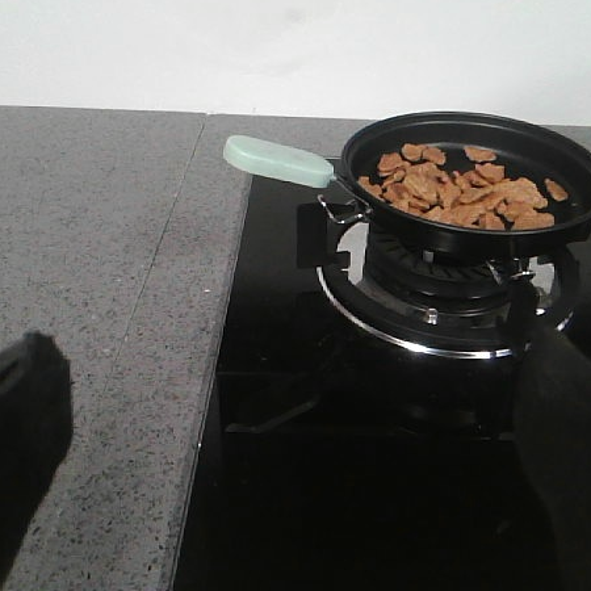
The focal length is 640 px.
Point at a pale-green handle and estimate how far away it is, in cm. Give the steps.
Location: (255, 156)
Edges: (223, 149), (334, 173)
Size in the image = √((334 − 223)² + (173 − 149)²) = 114 px
Real size ≈ 6.3 cm
Distance from the camera = focal length × real size / size in the image = 640 × 6.3 / 114 = 35.4 cm
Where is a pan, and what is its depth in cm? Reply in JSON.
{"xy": [532, 151], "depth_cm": 45.0}
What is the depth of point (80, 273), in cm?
45.2
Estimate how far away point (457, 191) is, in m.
0.409
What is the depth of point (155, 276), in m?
0.453
